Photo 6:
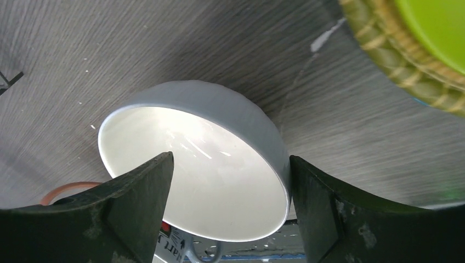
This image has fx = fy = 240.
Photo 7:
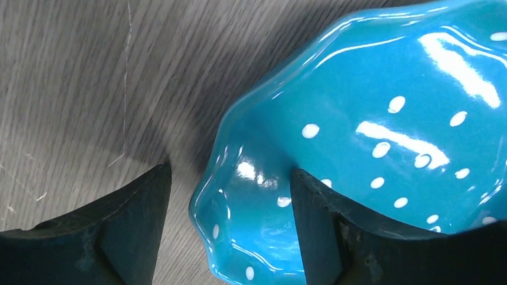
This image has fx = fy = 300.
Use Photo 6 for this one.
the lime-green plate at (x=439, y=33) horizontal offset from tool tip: right 0.075 m
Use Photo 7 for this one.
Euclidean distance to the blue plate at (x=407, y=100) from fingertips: 0.092 m
